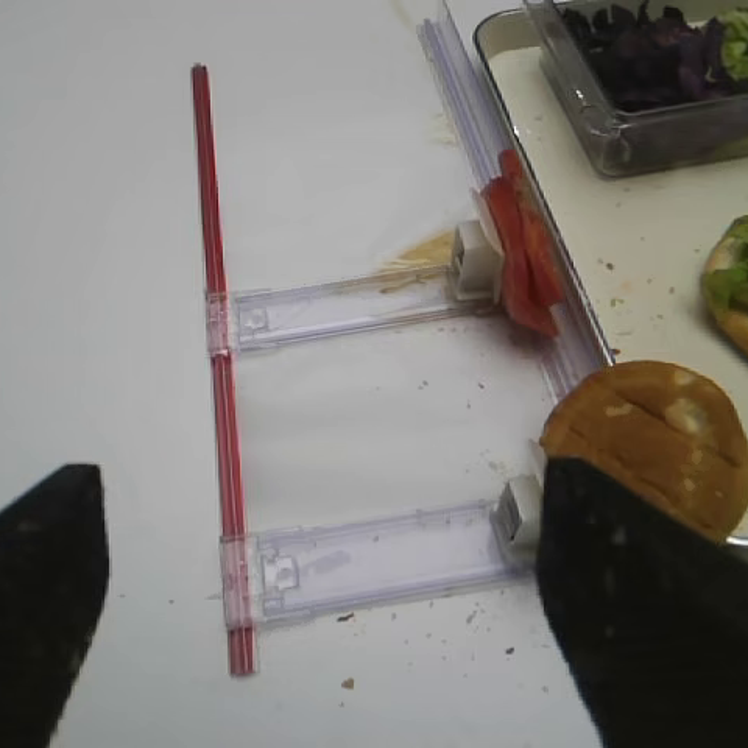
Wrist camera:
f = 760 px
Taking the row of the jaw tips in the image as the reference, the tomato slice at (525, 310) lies above it.
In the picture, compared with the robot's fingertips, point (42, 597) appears lower.
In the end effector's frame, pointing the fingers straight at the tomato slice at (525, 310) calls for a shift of 10.1 cm right and 5.1 cm down.
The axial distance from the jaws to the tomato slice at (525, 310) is 24.0 cm.
